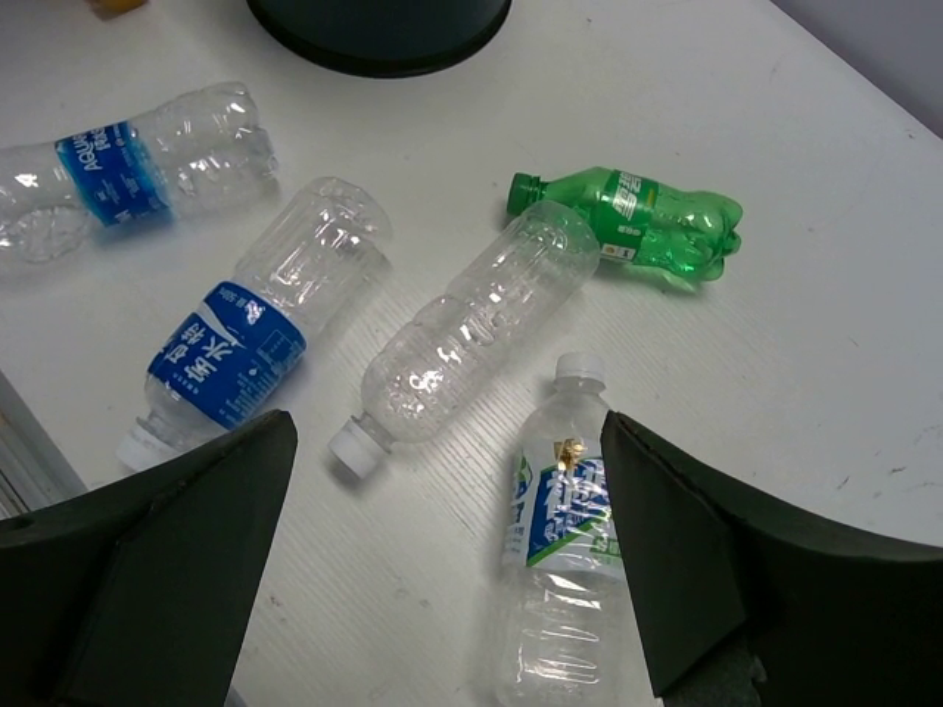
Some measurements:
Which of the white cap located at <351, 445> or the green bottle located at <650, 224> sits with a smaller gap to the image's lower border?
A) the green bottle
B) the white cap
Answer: B) the white cap
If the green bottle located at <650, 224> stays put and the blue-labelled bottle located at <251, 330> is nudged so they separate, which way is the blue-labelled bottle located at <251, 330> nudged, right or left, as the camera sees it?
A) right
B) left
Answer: B) left
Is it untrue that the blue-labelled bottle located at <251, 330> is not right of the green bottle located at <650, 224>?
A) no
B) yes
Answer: A) no
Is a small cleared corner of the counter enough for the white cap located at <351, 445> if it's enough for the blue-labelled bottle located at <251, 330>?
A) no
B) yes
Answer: B) yes
